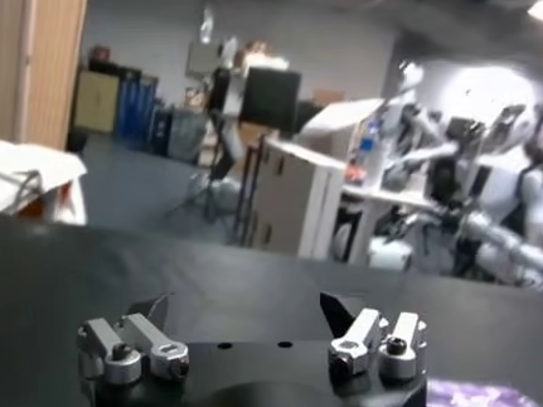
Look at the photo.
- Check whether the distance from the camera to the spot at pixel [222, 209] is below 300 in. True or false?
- True.
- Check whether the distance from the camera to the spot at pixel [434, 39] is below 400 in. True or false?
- True.
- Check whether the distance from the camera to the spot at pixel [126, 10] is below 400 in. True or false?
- True.
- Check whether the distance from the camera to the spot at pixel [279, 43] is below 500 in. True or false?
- True.
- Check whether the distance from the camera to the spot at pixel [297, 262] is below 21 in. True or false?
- False.
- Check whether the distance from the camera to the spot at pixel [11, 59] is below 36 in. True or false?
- False.
